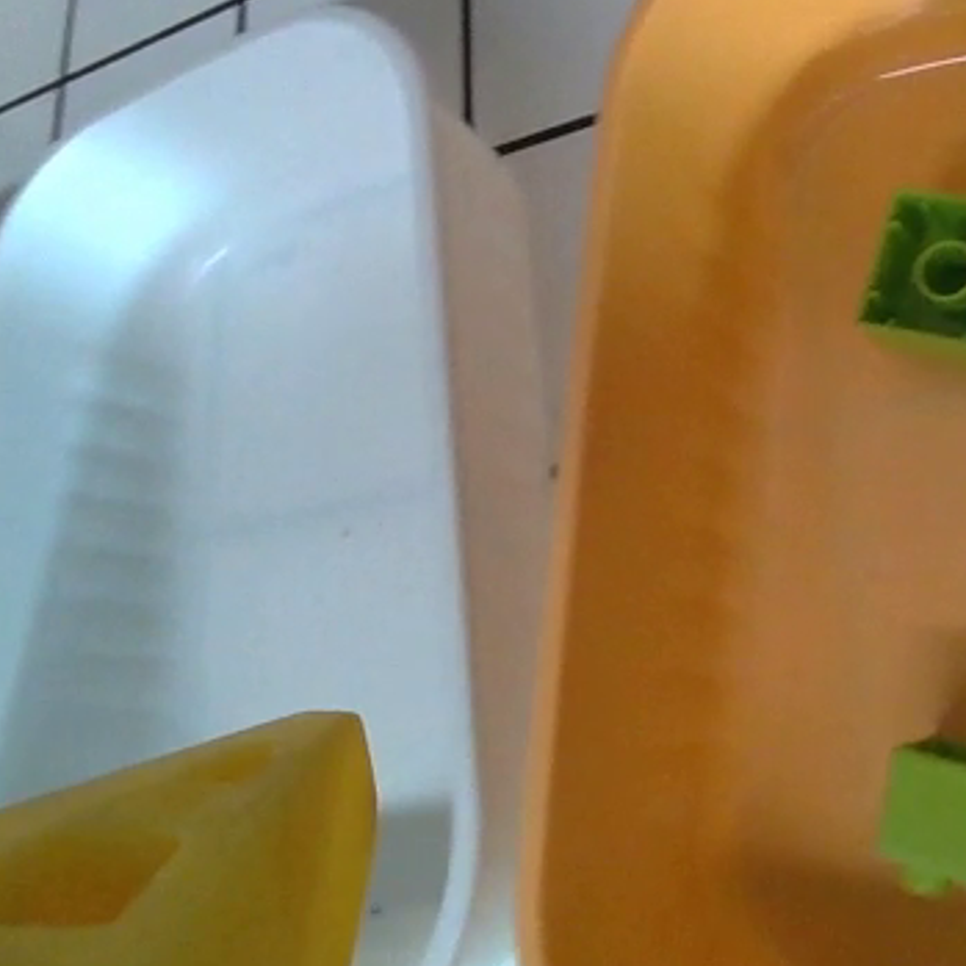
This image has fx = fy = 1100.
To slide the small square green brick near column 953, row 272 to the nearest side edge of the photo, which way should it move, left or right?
right
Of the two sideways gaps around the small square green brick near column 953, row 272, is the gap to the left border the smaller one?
no
